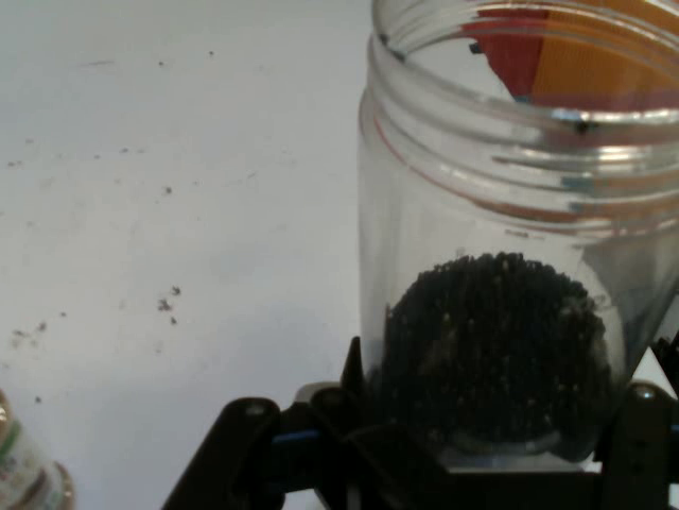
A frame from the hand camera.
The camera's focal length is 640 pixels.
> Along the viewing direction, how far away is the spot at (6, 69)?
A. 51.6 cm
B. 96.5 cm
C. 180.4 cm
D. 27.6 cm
A. 51.6 cm
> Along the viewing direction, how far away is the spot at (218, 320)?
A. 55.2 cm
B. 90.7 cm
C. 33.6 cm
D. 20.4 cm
C. 33.6 cm
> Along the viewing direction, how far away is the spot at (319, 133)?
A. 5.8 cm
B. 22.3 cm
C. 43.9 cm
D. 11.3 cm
C. 43.9 cm
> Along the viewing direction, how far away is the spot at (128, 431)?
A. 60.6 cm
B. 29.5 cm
B. 29.5 cm
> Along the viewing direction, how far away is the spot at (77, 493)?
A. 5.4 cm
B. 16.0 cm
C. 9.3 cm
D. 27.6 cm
D. 27.6 cm
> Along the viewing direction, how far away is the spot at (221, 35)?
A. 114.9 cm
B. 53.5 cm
B. 53.5 cm
